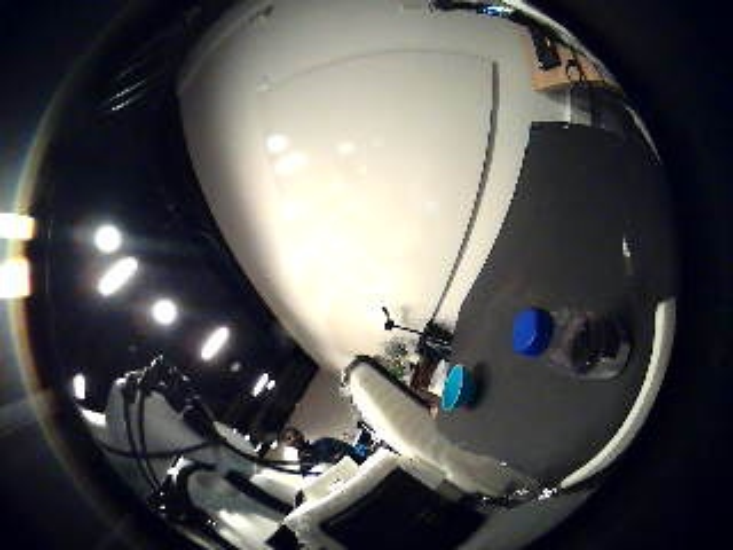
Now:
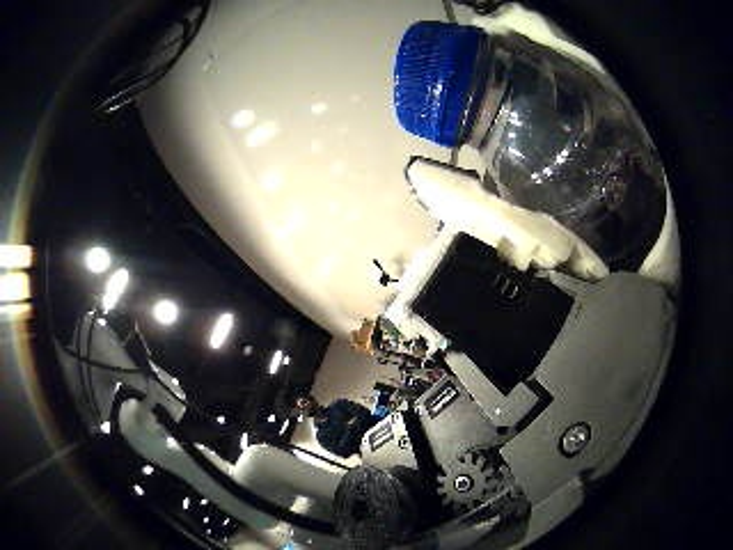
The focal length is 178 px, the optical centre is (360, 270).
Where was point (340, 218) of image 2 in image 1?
[359, 264]
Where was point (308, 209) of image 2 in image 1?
[331, 250]
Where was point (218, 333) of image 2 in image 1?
[211, 345]
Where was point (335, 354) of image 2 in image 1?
[319, 385]
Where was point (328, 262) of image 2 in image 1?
[337, 298]
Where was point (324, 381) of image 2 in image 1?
[304, 411]
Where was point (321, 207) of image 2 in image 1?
[344, 251]
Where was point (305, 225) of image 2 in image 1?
[324, 263]
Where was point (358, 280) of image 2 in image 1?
[358, 319]
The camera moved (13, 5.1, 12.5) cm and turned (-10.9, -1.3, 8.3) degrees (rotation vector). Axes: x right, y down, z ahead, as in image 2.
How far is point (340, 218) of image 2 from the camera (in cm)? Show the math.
In image 1: (359, 264)
Lens distortion: small
Without the rotation = (359, 264) rotated by (10.9, 1.3, -8.3) degrees = (360, 229)
Parallax in x = 360 - 340 = 20 px
Pixels from centre = 360 - 360 = 0 px
Depth = (focal length · move right - pixels from centre · move ahead) / parallax = (178 · 13 - 0 · 12.5) / 20 = (2314 - 0) / 20 = 2314 / 20 = 115.7 cm
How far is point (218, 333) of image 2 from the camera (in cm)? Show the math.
In image 1: (211, 345)
Lens distortion: too large to triangulate
Depth by eye ≈ 215.6 cm
